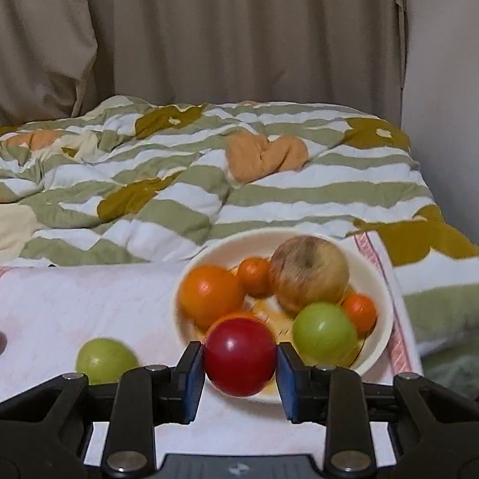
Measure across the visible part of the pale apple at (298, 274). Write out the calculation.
True span ≈ 7.0 cm
Edges: (270, 282), (347, 262)
Apparent span = √((347 − 270)² + (282 − 262)²) = 80 px
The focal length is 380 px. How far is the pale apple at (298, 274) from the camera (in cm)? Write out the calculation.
Depth = focal length × true span / apparent span = 380 × 7.0 / 80 = 33.2 cm
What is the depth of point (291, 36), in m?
1.204
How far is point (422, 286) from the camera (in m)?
0.504
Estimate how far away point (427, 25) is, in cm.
89.0
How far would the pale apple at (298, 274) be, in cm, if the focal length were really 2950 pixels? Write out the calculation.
Depth = focal length × true span / apparent span = 2950 × 7.0 / 80 = 258.1 cm
